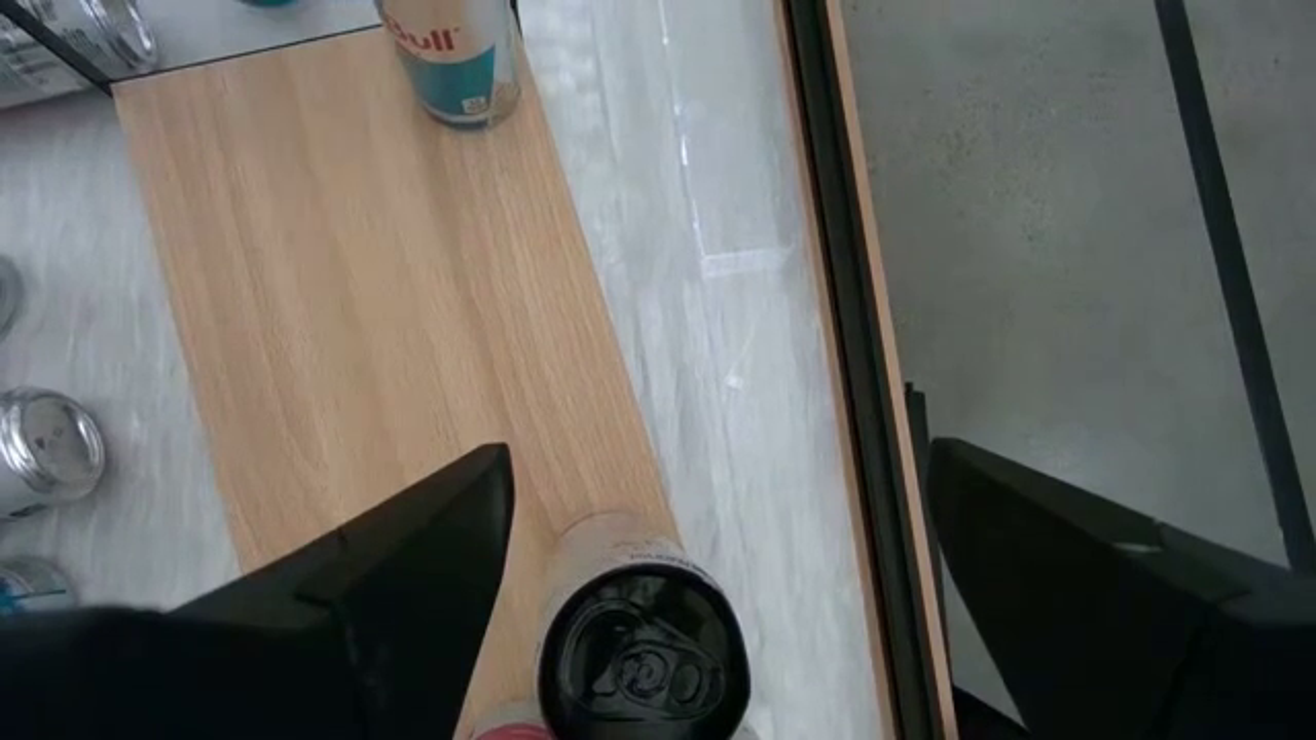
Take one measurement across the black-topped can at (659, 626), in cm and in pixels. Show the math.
Actual size ≈ 4.8 cm
Opposite edges: (545, 626), (739, 626)
Size in pixels = 739 - 545 = 194 px
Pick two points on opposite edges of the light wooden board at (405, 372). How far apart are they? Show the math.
Actual size ≈ 19.2 cm
Opposite edges: (208, 430), (605, 314)
Size in pixels = √((605 - 208)² + (430 - 314)²) = 414 px
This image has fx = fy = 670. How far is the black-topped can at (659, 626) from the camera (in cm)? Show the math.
Distance = focal length · actual size / size in pixels = 670 · 4.8 / 194 = 16.6 cm
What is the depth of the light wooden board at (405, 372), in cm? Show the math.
Distance = focal length · actual size / size in pixels = 670 · 19.2 / 414 = 31.1 cm
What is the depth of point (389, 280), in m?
0.323
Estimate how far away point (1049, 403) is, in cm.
131.0
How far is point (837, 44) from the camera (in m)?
0.406
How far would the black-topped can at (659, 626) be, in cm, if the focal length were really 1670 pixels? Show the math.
Distance = focal length · actual size / size in pixels = 1670 · 4.8 / 194 = 41.3 cm
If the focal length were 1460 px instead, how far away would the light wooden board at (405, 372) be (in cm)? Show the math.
Distance = focal length · actual size / size in pixels = 1460 · 19.2 / 414 = 67.7 cm
